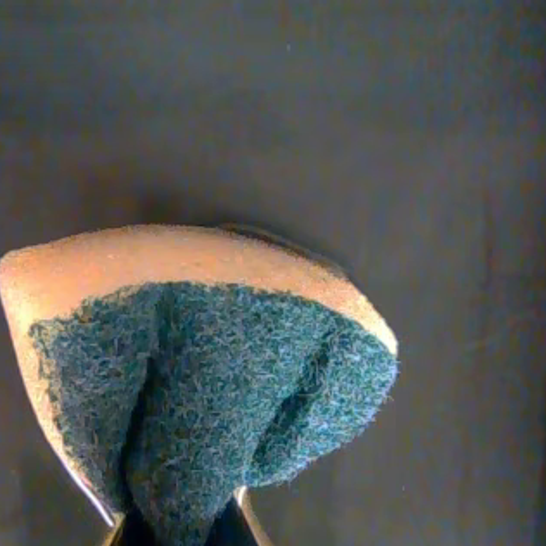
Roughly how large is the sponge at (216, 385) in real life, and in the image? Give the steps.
Real size ≈ 5.0 cm
Edges: (88, 234), (293, 475)
Size in pixels = √((293 − 88)² + (475 − 234)²) = 316 px
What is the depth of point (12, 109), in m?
0.10
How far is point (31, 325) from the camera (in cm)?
7.9
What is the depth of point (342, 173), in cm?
9.9
